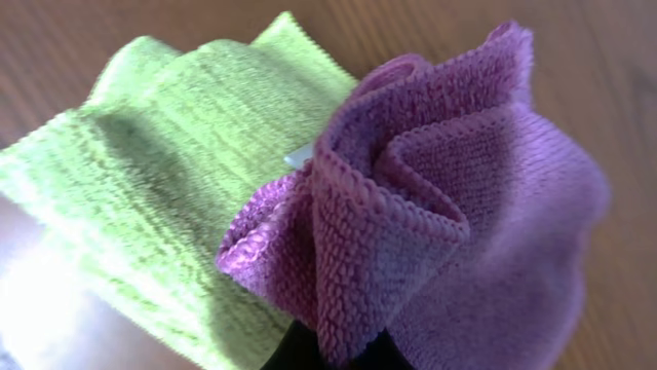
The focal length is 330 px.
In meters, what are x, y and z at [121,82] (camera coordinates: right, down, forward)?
(-0.097, -0.047, 0.153)

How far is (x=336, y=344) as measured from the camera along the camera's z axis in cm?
6.2

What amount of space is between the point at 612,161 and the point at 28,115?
0.426 m

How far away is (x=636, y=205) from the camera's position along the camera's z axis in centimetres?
30.9

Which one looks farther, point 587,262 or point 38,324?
point 587,262

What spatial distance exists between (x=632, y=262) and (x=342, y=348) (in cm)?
36.9

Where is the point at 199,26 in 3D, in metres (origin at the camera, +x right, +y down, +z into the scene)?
(-0.074, -0.090, 0.187)

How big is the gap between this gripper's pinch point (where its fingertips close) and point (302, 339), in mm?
30

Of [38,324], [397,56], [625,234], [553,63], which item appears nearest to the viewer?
[38,324]

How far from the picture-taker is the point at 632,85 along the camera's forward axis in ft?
1.028

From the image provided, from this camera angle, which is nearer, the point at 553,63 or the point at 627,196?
the point at 553,63

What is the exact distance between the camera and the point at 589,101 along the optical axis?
29.3cm

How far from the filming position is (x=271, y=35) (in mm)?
189

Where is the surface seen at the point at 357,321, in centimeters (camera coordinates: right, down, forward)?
(0.5, 2.7, 6.6)

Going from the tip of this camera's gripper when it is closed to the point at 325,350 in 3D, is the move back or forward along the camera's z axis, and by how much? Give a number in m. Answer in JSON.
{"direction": "back", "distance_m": 0.034}

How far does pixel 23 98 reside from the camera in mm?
159

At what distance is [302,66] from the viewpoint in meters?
0.184

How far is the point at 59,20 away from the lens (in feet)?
0.542

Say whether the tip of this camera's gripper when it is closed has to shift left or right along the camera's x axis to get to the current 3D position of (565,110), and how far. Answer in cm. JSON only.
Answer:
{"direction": "right", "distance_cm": 20.0}

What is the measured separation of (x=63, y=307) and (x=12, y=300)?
0.020 meters

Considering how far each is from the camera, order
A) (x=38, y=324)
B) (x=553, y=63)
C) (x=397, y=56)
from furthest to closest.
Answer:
(x=553, y=63), (x=397, y=56), (x=38, y=324)

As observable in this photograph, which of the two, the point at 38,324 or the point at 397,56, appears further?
the point at 397,56

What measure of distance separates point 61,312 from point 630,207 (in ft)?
1.433

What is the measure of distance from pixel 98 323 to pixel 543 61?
0.359 m

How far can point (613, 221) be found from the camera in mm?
297

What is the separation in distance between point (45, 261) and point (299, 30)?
6.99 inches

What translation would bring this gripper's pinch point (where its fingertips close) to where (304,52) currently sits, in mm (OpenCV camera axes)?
(-14, -108, 92)
